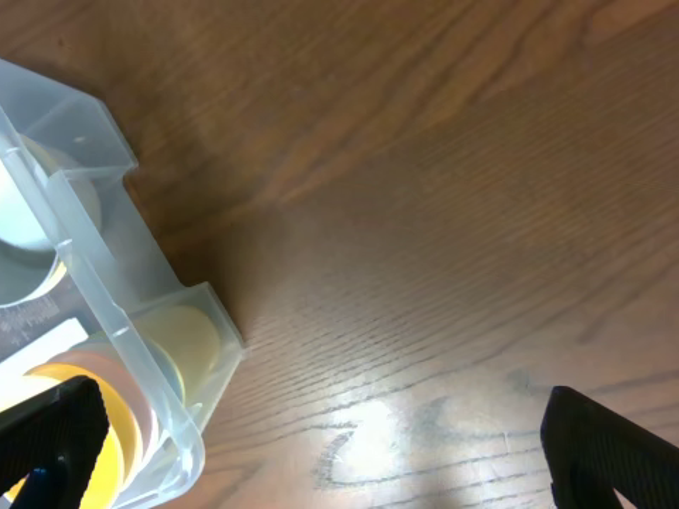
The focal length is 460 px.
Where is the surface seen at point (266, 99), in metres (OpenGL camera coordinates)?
(-0.051, 0.109, -0.319)

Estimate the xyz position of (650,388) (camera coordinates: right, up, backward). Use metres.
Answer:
(0.211, -0.091, -0.321)

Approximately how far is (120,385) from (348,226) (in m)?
0.178

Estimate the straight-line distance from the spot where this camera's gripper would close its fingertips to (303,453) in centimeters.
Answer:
30.0

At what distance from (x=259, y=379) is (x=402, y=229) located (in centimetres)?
16.2

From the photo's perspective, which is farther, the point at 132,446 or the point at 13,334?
the point at 13,334

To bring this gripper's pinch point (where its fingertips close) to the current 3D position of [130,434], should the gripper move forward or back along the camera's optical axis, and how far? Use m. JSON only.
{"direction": "forward", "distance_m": 0.116}

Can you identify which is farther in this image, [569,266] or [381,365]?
[381,365]

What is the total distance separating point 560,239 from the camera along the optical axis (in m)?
0.311

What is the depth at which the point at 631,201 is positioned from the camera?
0.301 m

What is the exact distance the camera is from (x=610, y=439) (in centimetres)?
7.3

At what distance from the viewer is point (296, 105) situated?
1.040 feet

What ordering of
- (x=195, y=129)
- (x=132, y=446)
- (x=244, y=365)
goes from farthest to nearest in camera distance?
(x=244, y=365) → (x=195, y=129) → (x=132, y=446)

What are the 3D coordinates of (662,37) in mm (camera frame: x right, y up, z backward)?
(193, 130, -282)

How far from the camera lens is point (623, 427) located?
0.075 metres

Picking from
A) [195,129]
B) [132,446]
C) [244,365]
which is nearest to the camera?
[132,446]

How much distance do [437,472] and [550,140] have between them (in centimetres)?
25.3

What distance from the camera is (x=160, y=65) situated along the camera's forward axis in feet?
1.064

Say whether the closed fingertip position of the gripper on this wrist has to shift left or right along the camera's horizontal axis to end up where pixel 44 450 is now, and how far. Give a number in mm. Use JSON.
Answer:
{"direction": "left", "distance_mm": 47}

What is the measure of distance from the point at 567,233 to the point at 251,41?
0.251m

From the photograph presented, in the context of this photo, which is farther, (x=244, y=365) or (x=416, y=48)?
(x=244, y=365)

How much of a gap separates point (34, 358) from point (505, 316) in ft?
1.269

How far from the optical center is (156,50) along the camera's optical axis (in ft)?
1.058

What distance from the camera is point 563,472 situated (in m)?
0.088

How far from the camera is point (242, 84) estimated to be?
0.319 metres

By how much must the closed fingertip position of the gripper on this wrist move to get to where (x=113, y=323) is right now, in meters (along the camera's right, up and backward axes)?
(-0.107, 0.000, -0.128)

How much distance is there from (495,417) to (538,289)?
10.0cm
